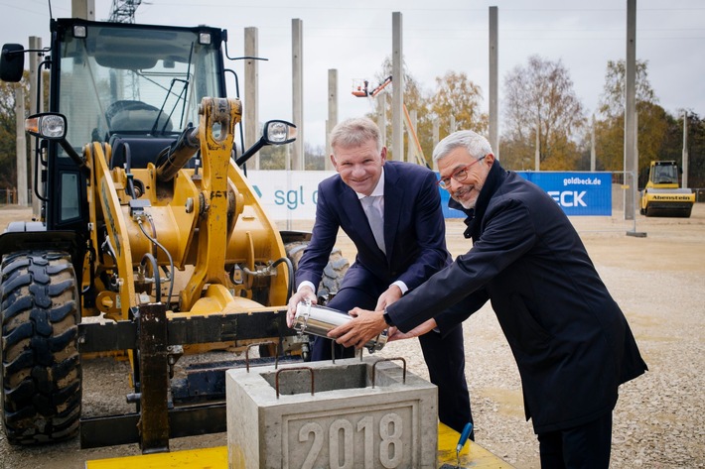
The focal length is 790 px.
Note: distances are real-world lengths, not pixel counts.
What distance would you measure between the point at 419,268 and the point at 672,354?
456cm

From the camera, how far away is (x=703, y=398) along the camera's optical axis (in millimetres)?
6309

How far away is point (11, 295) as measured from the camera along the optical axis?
508 cm

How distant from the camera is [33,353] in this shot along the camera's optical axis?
194 inches

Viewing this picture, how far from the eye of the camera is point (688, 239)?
2197cm

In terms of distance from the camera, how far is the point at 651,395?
6395 millimetres

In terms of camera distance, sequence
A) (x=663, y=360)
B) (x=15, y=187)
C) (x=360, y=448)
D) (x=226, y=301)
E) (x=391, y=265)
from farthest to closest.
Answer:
(x=15, y=187), (x=663, y=360), (x=226, y=301), (x=391, y=265), (x=360, y=448)

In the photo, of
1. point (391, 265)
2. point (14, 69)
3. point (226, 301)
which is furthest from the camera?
point (14, 69)

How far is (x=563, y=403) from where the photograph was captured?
3.24 meters

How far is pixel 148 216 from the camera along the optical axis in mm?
5918

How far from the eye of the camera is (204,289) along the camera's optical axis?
18.6ft

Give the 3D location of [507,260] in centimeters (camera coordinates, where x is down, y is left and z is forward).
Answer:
(11, -63, 324)

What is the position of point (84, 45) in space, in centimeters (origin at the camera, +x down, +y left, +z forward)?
(-167, 235, 699)

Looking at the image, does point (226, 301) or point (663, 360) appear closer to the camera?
point (226, 301)

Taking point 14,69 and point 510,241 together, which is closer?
point 510,241

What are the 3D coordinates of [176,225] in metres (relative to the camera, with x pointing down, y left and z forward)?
(-0.07, 1.34, 6.05)

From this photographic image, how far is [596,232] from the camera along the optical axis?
23797 mm

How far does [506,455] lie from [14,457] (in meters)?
3.19

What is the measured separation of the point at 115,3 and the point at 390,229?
28.8 m

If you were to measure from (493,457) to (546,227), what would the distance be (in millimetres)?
1175

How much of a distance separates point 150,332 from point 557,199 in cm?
1838

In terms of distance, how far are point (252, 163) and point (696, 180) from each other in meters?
42.6

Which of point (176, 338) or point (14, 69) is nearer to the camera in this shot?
point (176, 338)
